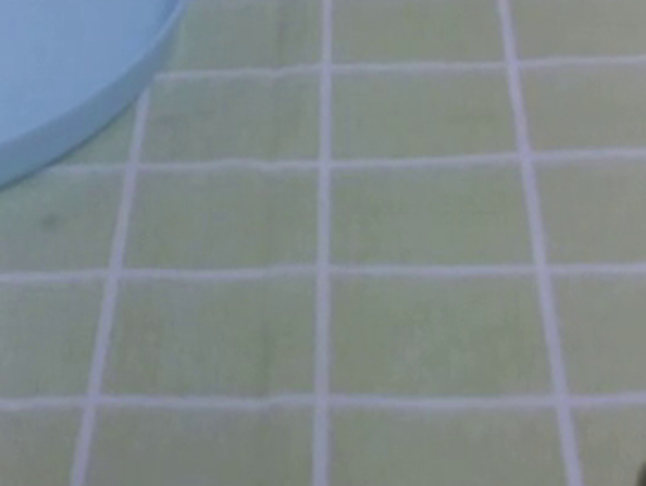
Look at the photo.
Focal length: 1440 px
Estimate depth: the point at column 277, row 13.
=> It's roughly 43 centimeters from the lens.
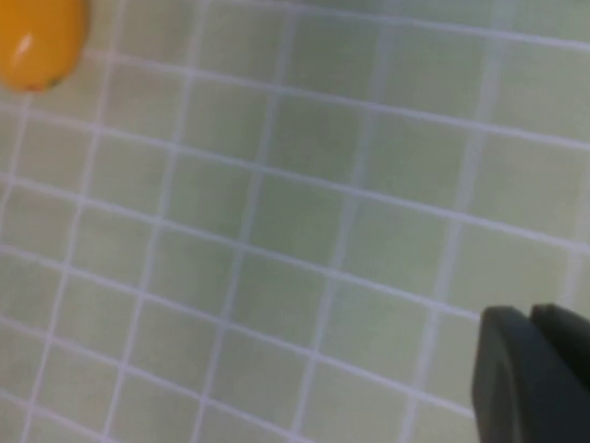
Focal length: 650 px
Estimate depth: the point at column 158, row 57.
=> It's roughly 35 centimeters from the lens.
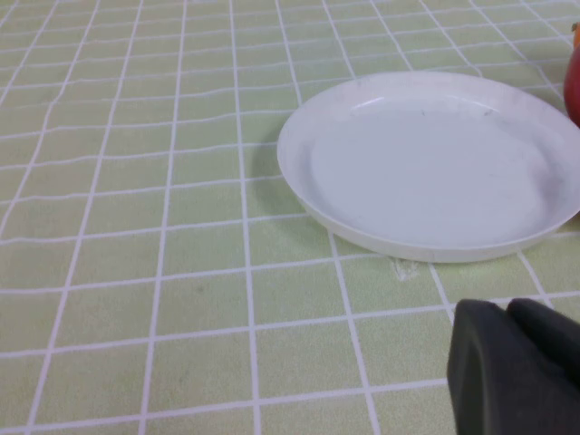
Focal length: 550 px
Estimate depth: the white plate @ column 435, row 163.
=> It's roughly 35 centimeters from the lens.
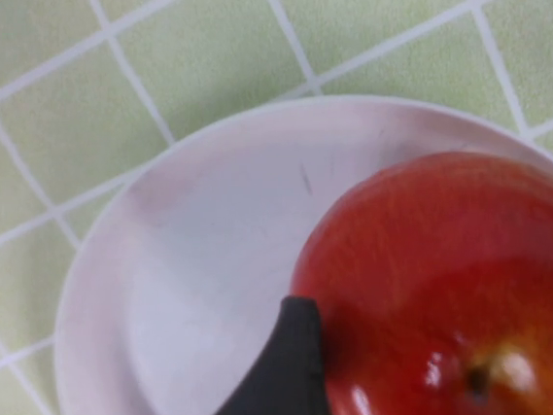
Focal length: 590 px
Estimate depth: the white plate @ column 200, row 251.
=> It's roughly 19 centimeters from the lens.
